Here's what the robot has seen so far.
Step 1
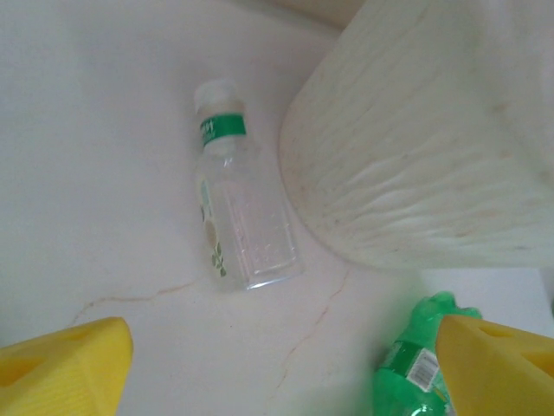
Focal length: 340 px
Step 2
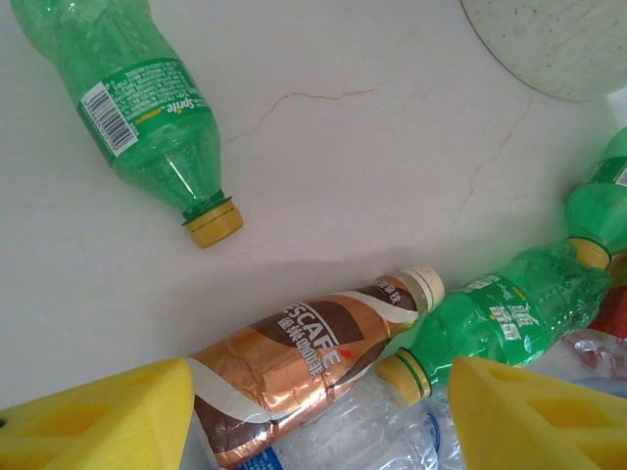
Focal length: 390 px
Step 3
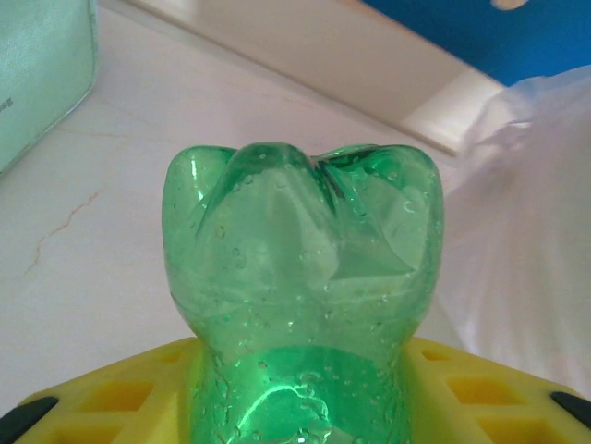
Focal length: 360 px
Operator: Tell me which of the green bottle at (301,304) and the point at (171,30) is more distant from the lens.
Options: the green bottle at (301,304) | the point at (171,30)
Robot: the point at (171,30)
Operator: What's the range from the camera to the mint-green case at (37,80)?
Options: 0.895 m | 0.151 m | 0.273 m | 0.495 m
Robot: 0.273 m
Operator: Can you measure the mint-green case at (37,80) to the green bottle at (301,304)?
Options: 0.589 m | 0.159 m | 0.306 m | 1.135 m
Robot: 0.306 m
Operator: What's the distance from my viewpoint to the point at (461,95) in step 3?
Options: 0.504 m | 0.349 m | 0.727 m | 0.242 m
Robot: 0.504 m
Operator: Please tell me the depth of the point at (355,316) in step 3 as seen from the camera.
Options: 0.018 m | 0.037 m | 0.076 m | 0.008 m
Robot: 0.076 m
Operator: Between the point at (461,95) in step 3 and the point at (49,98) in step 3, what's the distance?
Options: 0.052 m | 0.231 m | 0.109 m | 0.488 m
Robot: 0.488 m
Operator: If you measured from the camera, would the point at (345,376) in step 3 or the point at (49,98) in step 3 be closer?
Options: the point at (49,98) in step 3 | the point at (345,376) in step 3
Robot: the point at (345,376) in step 3
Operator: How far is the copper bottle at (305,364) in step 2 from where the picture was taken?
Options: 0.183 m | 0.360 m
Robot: 0.183 m
